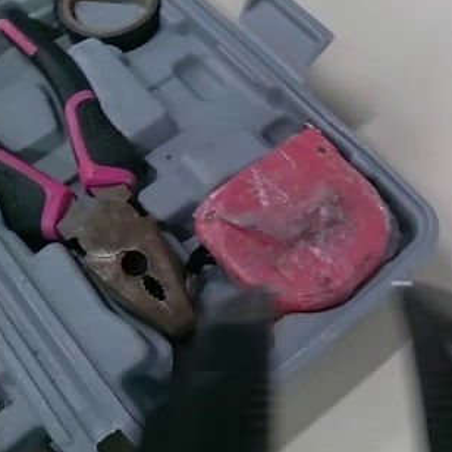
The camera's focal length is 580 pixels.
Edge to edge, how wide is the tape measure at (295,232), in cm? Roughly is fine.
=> 6cm
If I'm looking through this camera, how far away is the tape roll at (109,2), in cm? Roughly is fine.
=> 24cm
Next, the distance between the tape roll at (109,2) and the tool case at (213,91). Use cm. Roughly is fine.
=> 7cm
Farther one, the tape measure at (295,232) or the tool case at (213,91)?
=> the tool case
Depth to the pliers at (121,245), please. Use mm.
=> 189mm
